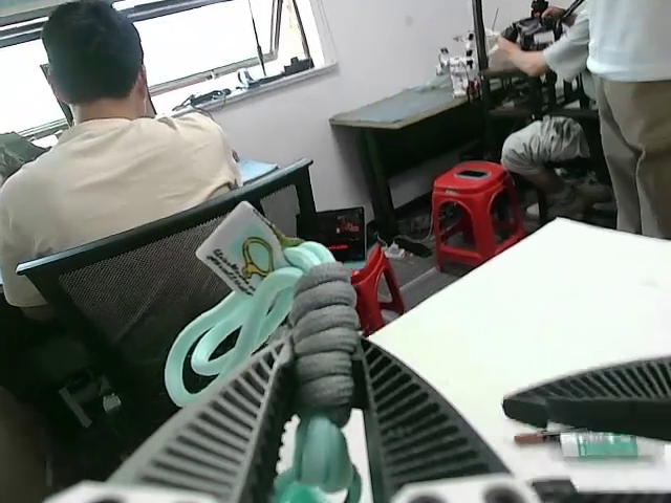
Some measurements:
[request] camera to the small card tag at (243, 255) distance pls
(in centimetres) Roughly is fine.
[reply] Close to 15 centimetres.
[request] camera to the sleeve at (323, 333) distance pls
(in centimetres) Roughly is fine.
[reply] Close to 12 centimetres.
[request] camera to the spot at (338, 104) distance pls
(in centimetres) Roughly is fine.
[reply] Close to 246 centimetres.
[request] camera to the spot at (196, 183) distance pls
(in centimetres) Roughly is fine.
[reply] Close to 94 centimetres.
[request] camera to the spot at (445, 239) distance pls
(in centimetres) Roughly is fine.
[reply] Close to 218 centimetres.
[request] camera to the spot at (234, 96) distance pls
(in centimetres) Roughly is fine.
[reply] Close to 221 centimetres.
